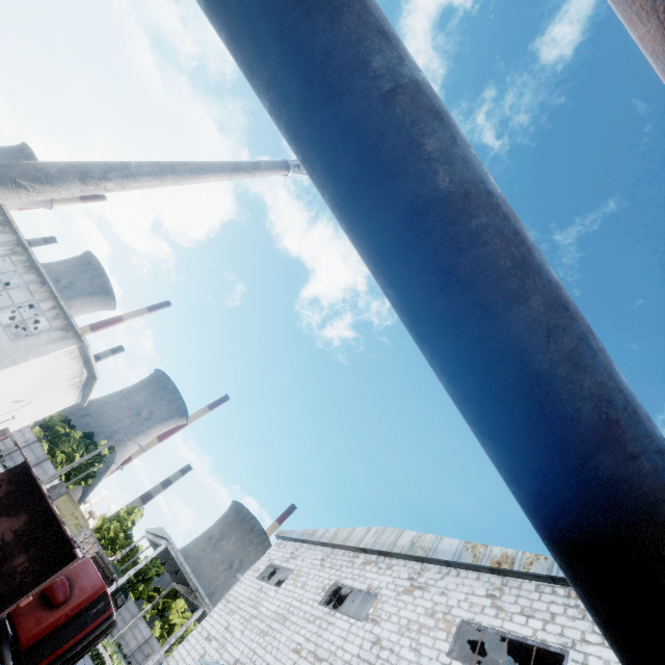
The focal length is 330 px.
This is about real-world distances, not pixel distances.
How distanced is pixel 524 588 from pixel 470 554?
1.92 metres

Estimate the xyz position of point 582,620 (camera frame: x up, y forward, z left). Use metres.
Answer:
(-6.76, 7.80, -5.86)

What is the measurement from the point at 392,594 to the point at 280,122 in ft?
48.2

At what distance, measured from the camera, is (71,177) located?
3.76 m

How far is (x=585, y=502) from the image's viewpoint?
1.12m

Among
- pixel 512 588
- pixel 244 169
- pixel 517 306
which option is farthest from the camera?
pixel 512 588

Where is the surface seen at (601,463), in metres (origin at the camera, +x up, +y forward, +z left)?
(-0.43, 1.08, -0.88)

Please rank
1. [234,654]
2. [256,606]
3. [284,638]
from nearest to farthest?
[284,638] < [234,654] < [256,606]

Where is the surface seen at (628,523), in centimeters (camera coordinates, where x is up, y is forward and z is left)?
(-62, 109, -97)

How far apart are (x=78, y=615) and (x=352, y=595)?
12.4 m

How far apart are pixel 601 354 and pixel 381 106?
1130 mm

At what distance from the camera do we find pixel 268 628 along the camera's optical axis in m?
13.9

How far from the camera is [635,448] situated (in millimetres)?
1083

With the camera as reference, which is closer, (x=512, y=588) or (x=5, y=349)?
(x=512, y=588)

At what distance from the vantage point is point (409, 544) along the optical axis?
1311 cm

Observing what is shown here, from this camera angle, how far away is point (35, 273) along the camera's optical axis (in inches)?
843

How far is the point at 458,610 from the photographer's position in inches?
386

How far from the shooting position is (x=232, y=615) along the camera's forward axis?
53.5 ft

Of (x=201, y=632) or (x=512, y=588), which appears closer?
(x=512, y=588)

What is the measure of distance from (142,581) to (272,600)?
5151 centimetres

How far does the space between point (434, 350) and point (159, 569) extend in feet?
231

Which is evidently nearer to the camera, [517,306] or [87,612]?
[517,306]

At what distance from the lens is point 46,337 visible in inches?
805
